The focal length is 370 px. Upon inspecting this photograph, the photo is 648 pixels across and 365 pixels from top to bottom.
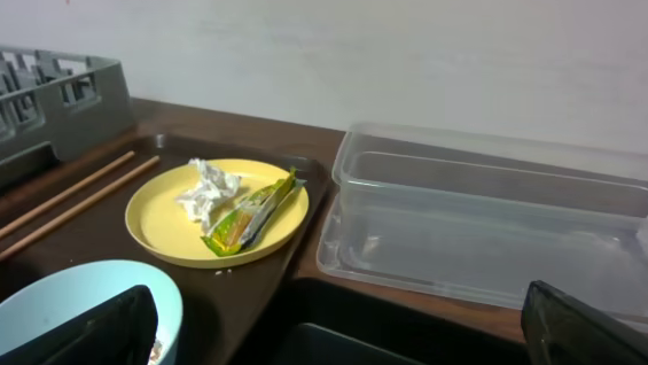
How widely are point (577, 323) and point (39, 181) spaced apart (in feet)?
1.796

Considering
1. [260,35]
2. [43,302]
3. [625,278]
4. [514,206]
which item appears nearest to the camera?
[43,302]

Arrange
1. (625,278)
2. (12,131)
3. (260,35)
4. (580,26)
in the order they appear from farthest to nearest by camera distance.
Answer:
(260,35)
(580,26)
(12,131)
(625,278)

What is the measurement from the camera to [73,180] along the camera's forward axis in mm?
453

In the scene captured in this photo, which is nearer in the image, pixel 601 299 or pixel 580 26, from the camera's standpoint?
pixel 601 299

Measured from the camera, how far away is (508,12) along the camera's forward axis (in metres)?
0.481

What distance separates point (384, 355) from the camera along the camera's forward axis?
0.879ft

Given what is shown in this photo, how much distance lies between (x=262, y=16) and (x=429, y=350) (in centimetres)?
52.5

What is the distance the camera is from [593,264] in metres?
0.357

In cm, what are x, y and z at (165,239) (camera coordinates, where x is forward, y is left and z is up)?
(36.6, 15.4, -5.5)

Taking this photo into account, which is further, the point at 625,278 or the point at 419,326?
the point at 625,278

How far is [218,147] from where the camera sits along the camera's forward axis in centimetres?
53.5

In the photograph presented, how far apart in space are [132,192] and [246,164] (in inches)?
5.30

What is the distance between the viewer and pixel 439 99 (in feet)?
1.835

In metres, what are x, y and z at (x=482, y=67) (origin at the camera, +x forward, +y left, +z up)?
(0.521, -0.225, 0.164)

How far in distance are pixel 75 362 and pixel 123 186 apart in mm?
423

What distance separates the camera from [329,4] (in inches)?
21.37

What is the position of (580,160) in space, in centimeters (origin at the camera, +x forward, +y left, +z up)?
(53.8, -38.0, 3.3)

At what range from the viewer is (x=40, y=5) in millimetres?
695

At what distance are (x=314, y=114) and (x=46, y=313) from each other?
0.466m

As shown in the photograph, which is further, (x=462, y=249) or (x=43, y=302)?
(x=462, y=249)

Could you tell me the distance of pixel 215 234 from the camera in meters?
0.356

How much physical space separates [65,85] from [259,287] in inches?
15.59
